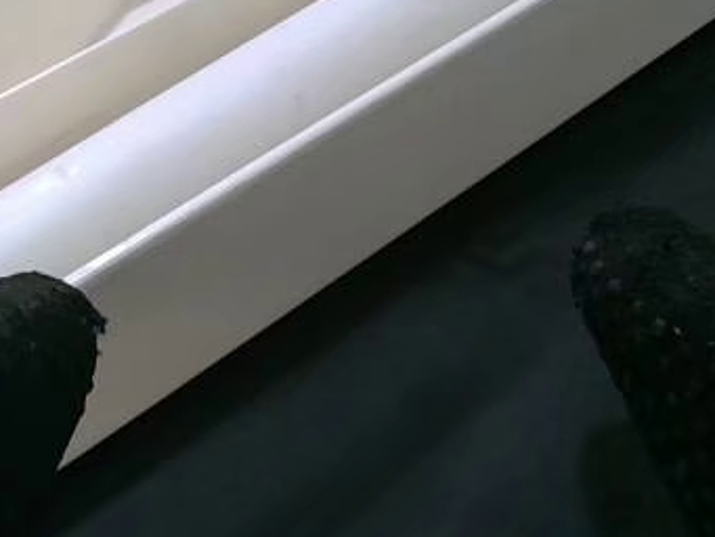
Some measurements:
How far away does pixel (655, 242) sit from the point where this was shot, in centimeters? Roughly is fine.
9 centimeters
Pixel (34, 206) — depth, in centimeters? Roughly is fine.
13 centimeters
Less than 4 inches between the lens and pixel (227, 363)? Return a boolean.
false
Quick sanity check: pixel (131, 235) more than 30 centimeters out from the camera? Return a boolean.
false
